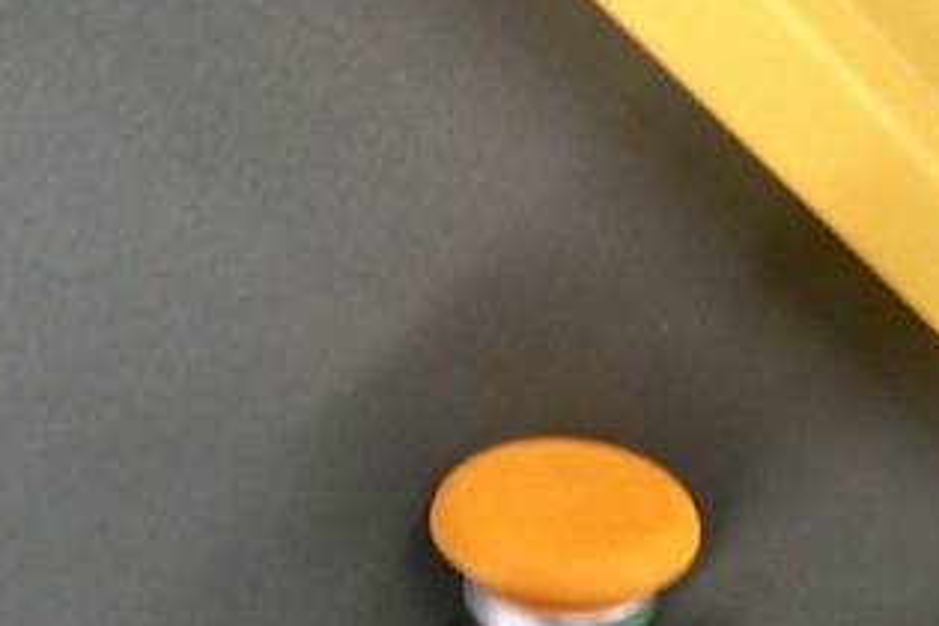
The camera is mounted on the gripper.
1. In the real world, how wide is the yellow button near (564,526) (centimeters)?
3.9 cm.
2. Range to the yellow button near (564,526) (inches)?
6.4 in.
